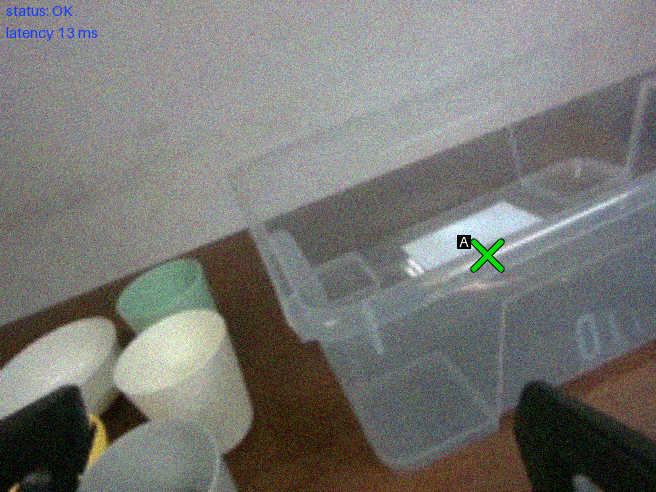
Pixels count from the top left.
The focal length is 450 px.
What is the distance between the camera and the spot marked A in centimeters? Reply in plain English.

Looks like 18.3 cm.

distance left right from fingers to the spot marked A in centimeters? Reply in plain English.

From here, 7.4 cm right.

